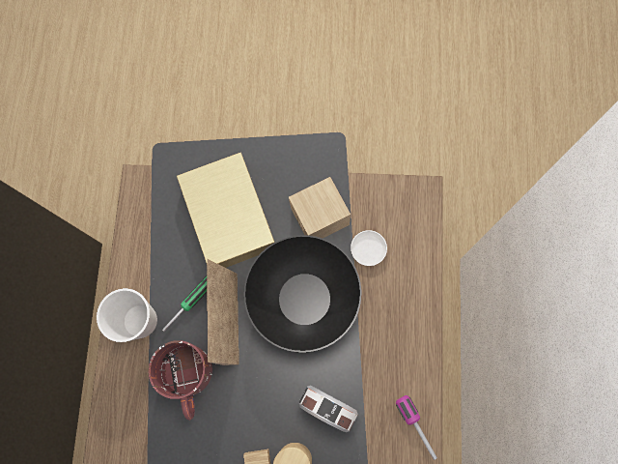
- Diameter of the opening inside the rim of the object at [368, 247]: 5.6 cm
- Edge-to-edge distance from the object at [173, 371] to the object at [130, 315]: 3.3 cm
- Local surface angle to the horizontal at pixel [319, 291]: 0°
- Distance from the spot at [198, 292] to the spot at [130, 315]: 11.8 cm
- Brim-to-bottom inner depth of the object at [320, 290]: 7.3 cm
